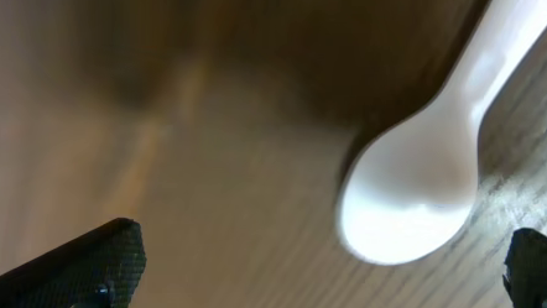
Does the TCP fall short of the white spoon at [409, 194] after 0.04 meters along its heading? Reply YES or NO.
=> NO.
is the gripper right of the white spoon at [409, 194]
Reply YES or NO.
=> NO.
